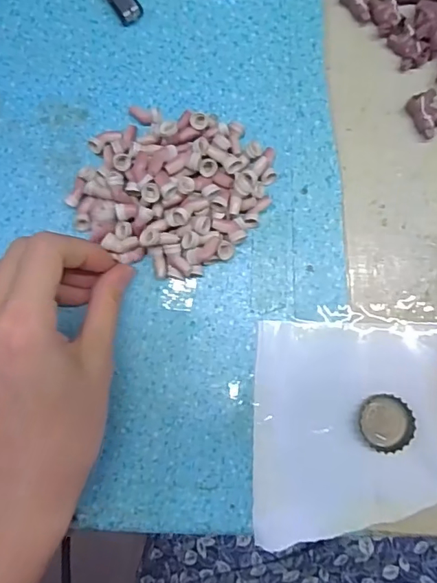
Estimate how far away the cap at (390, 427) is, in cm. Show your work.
Endpoints: (386, 394), (386, 453)
Physical span ~ 3.1 cm
Span in pixels = 453 - 394 = 59 px
Focal length ~ 480 px
Distance = focal length * physical span / span in pixels = 480 * 3.1 / 59 = 25.2 cm
